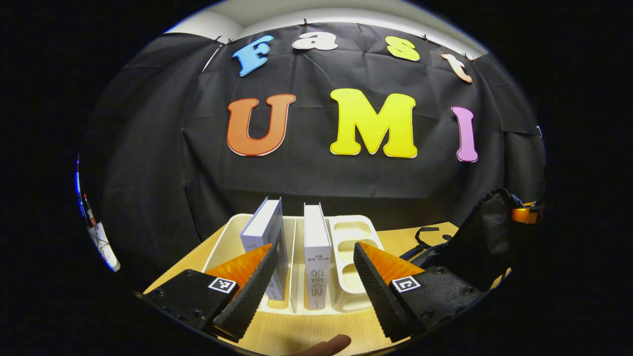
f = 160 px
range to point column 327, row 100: 52 centimeters
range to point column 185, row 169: 55 centimeters
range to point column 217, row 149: 56 centimeters
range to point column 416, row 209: 56 centimeters
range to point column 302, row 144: 55 centimeters
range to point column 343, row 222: 34 centimeters
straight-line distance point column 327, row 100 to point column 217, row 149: 50 centimeters
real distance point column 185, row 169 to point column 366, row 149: 81 centimeters
